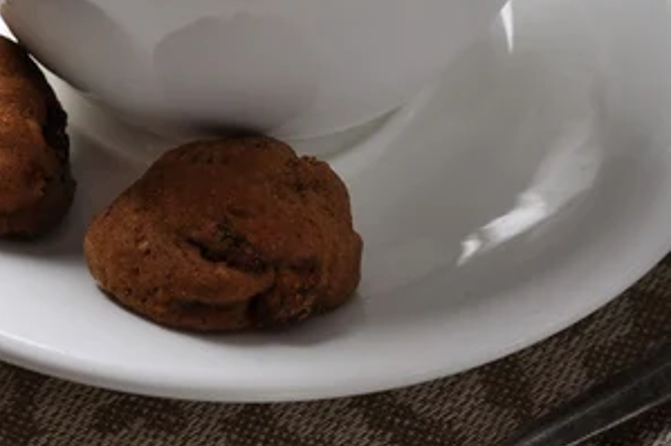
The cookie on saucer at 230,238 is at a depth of 0.36 metres.
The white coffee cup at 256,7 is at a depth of 0.35 metres.
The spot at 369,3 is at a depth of 0.36 metres.
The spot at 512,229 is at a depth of 0.38 metres.
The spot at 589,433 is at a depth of 0.37 metres.
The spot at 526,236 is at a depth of 0.38 metres.
